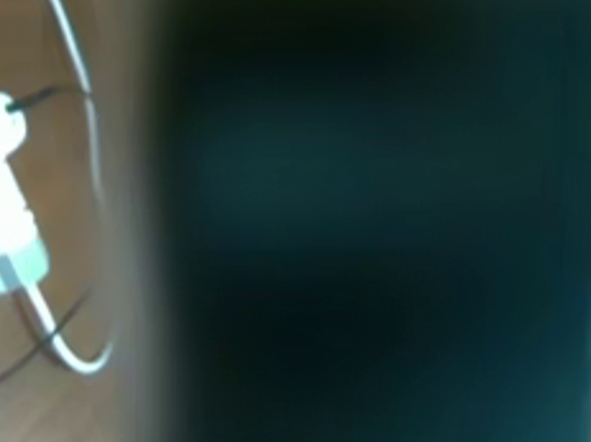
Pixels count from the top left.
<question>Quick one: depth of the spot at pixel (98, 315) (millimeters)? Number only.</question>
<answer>790</answer>
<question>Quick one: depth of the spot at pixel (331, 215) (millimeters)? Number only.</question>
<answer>59</answer>
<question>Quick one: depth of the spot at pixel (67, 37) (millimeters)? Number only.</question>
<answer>909</answer>
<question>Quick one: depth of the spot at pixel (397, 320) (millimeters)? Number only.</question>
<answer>60</answer>
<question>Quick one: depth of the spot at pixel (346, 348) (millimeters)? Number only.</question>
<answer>61</answer>
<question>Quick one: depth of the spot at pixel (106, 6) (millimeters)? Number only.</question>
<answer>1027</answer>
